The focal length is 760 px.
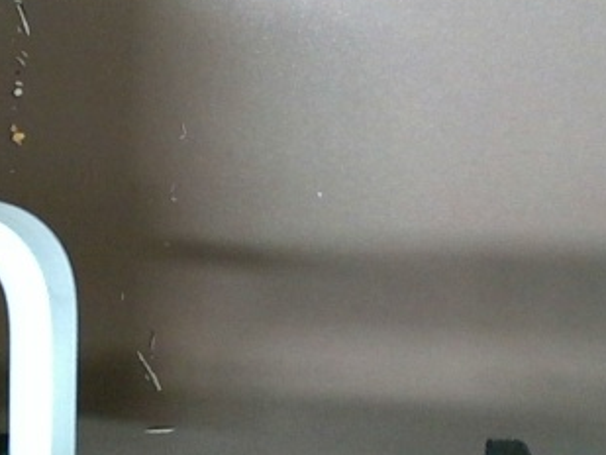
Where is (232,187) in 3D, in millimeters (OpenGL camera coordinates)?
(-26, 15, -284)

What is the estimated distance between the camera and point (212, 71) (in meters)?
0.277

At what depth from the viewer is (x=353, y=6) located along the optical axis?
0.267 metres

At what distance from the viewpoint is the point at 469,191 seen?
27.5cm

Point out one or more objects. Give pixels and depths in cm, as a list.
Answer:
- white handle (30, 377): 13.6 cm

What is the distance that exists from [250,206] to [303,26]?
0.069m

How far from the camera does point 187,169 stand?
0.285 meters

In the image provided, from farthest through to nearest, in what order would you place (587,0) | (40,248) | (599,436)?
(599,436), (587,0), (40,248)

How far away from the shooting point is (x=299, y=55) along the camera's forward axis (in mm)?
273

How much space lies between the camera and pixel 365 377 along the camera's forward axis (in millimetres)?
291

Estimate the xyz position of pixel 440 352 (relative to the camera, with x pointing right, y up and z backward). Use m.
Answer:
(0.051, -0.046, -0.286)

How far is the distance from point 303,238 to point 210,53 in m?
0.076

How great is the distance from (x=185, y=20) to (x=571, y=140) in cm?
14.6

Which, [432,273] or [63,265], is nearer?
[63,265]

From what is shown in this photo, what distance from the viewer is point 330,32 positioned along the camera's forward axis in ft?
0.886

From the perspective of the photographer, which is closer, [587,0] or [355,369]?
[587,0]

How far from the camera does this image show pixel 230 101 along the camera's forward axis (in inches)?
10.96

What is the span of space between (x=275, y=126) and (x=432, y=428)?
5.03 inches
